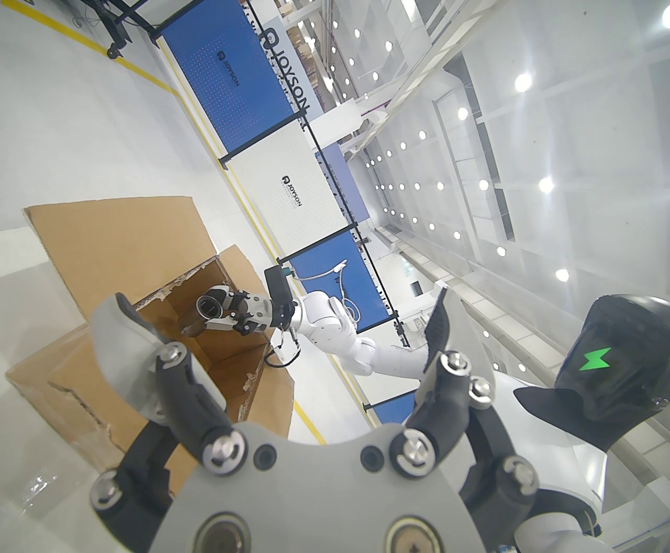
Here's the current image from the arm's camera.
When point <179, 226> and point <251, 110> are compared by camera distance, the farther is point <251, 110>.
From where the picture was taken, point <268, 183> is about 302 centimetres away.
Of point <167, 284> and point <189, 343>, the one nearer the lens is point <167, 284>.
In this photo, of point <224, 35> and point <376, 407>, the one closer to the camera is point <224, 35>.
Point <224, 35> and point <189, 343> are 353 centimetres apart.
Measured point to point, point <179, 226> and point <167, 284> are 11 centimetres apart.
